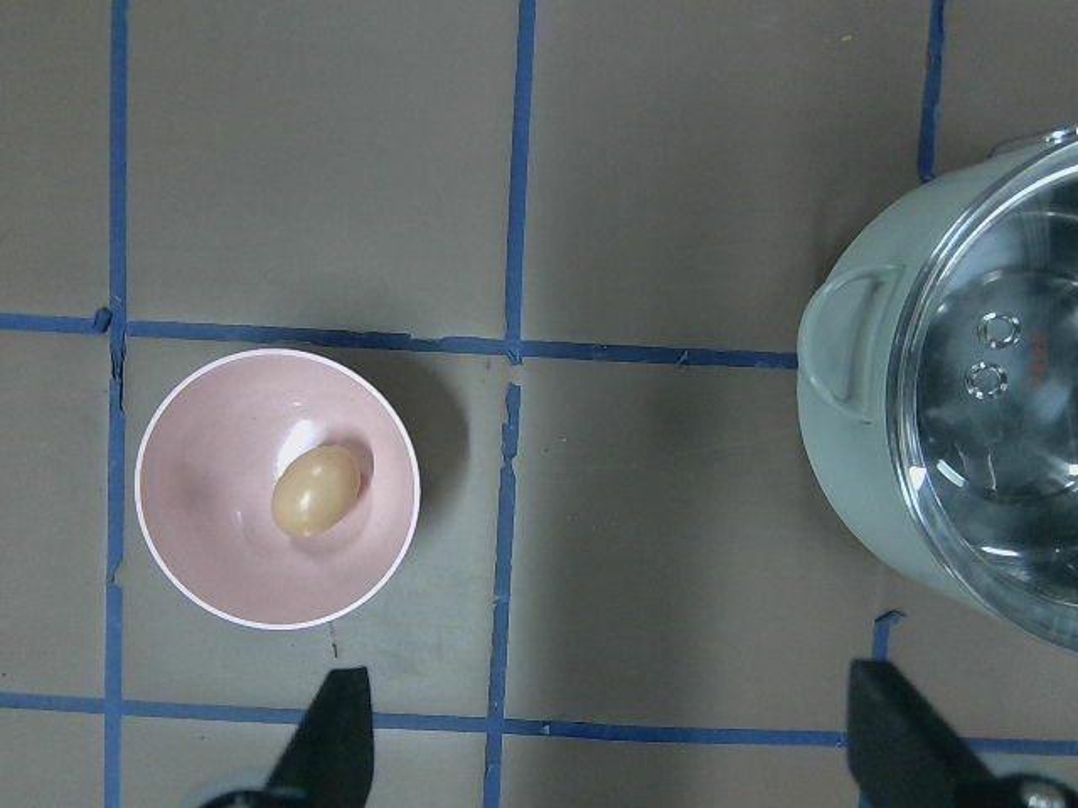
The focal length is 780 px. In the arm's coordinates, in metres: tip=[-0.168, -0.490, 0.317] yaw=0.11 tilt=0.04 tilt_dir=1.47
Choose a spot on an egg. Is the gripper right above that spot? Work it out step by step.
Egg: pixel (317, 489)
Spot straight below the gripper: (560, 464)
Error right in the image ≈ -0.139 m
Error up in the image ≈ -0.007 m
Image right, in the arm's axes = (cos(yaw), sin(yaw)) = (cos(0.11), sin(0.11)) = (0.994, 0.110)
Image up, in the arm's axes = (-sin(yaw), cos(yaw)) = (-0.110, 0.994)
Move = error right × image right + error up × image up = -0.139 × (0.994, 0.110) + (-0.007) × (-0.110, 0.994) = (-0.137, -0.022) m
Target = tip + move = (-0.168, -0.490) + (-0.137, -0.022) = (-0.305, -0.512) m
Distance to move = √((-0.137)² + (-0.022)²) = 0.139 m
Lined up (within 0.02 m)? 0.139 ≥ 0.02, so no
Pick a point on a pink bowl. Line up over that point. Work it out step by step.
Pink bowl: pixel (187, 558)
Spot straight below the gripper: (560, 464)
Error right in the image ≈ -0.207 m
Error up in the image ≈ -0.043 m
Image right, in the arm's axes = (cos(yaw), sin(yaw)) = (cos(0.11), sin(0.11)) = (0.994, 0.110)
Image up, in the arm's axes = (-sin(yaw), cos(yaw)) = (-0.110, 0.994)
Move = error right × image right + error up × image up = -0.207 × (0.994, 0.110) + (-0.043) × (-0.110, 0.994) = (-0.201, -0.066) m
Target = tip + move = (-0.168, -0.490) + (-0.201, -0.066) = (-0.369, -0.556) m
Distance to move = √((-0.201)² + (-0.066)²) = 0.212 m
Lined up before the move (within 0.02 m)? 0.212 ≥ 0.02, so no
